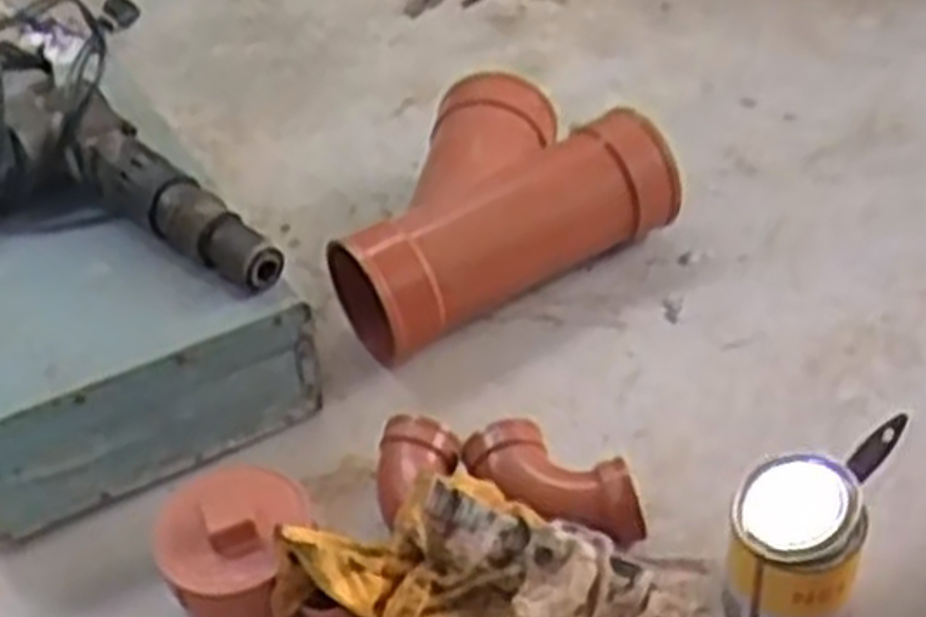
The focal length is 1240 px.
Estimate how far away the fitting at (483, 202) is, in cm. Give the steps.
Edge pixels: (337, 298), (661, 133)
Real size ~ 32.5 cm
Size in pixels = sqrt((661 - 337)**2 + (298 - 133)**2) = 364 px
Distance = focal length * real size / size in pixels = 1240 * 32.5 / 364 = 110.7 cm
